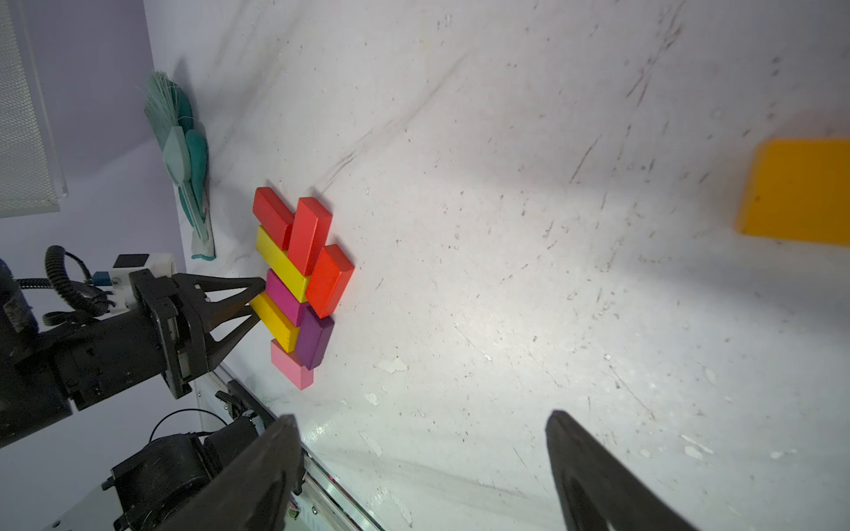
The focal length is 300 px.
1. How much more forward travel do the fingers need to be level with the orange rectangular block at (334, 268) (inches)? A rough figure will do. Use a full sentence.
Along where the gripper points, the separation between its tips and the orange rectangular block at (334, 268) is 6 inches.
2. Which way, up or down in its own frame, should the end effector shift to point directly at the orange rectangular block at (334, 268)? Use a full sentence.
To aim directly at the orange rectangular block at (334, 268), the end effector must shift, in its own frame, down.
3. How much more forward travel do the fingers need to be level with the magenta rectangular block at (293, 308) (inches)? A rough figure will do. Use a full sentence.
Along where the gripper points, the separation between its tips and the magenta rectangular block at (293, 308) is 7 inches.
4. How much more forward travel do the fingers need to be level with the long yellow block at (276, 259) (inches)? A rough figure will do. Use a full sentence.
Along where the gripper points, the separation between its tips and the long yellow block at (276, 259) is 8 inches.
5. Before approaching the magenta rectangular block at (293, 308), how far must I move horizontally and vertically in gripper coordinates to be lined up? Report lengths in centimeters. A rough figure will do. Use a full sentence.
To center the magenta rectangular block at (293, 308) on the tool axis, the gripper moves 13 centimeters left and 8 centimeters down.
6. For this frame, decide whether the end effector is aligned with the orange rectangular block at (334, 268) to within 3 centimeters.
no
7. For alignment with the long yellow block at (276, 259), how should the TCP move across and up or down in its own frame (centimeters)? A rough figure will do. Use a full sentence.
The sideways and vertical offset from the gripper's axis to the long yellow block at (276, 259) is 15 centimeters left and 4 centimeters down.
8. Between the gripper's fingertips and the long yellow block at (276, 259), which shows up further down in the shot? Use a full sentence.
In the shot, the gripper's fingertips appear further down.
